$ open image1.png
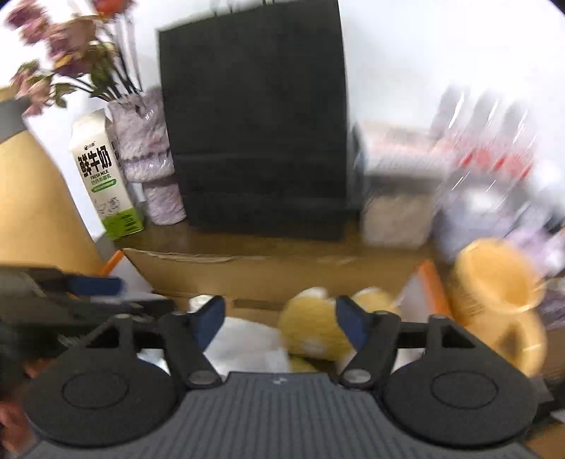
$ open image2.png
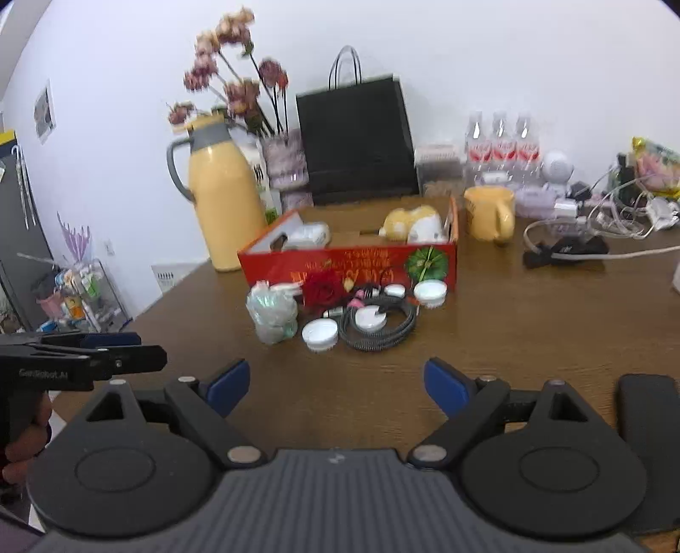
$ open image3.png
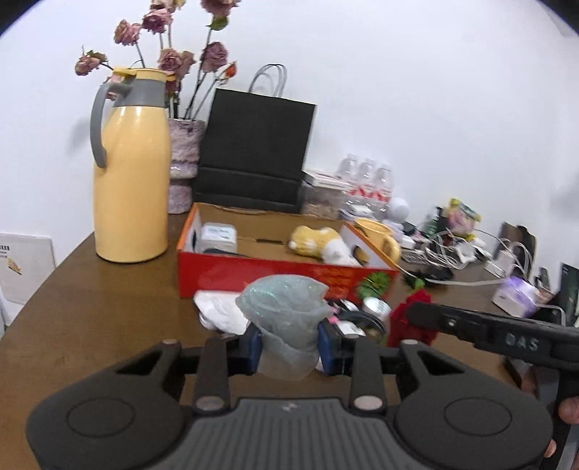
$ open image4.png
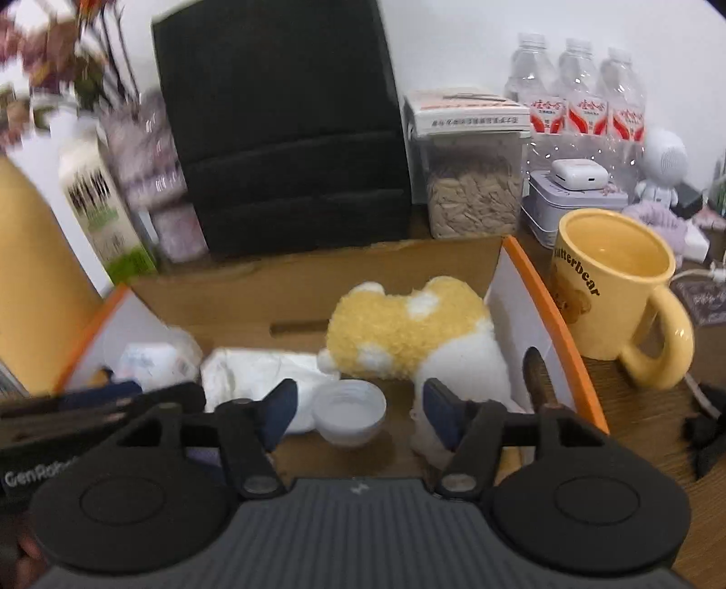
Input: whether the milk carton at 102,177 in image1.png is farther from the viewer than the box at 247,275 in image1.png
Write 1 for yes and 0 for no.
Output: 1
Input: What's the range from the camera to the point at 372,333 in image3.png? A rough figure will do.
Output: about 35 cm
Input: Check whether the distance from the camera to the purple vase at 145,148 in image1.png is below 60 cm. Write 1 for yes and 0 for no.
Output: 1
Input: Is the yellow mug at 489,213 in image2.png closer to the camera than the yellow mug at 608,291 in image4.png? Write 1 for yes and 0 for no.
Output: 0
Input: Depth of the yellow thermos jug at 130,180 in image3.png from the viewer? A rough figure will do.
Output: about 33 cm
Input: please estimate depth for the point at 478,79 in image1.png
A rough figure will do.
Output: about 26 cm
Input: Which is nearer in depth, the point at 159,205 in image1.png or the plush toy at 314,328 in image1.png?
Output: the plush toy at 314,328 in image1.png
